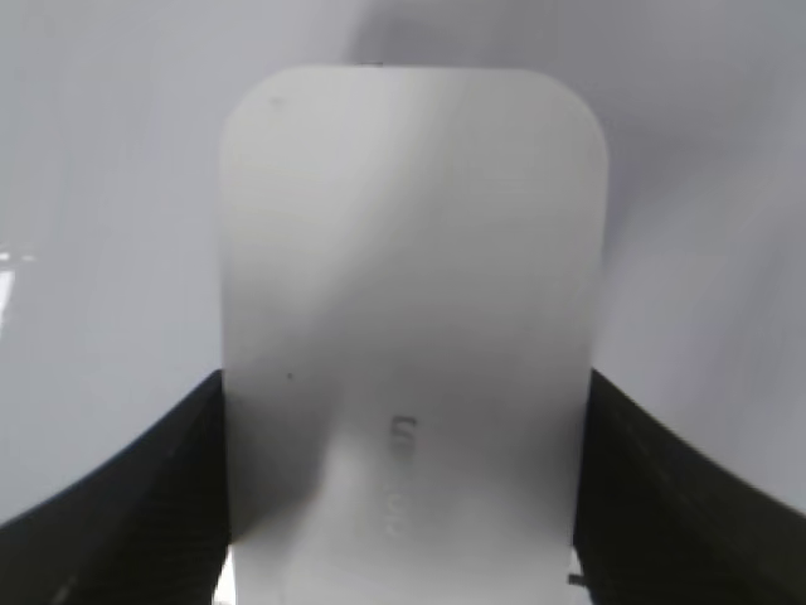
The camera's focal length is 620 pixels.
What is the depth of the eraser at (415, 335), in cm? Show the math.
True size ≈ 6.1 cm
Endpoints: (223, 335), (591, 335)
Apparent size = 591 - 223 = 368 px
Depth = focal length × true size / apparent size = 620 × 6.1 / 368 = 10.3 cm
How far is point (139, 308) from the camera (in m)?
0.190
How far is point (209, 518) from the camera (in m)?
0.097
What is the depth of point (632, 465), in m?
0.086
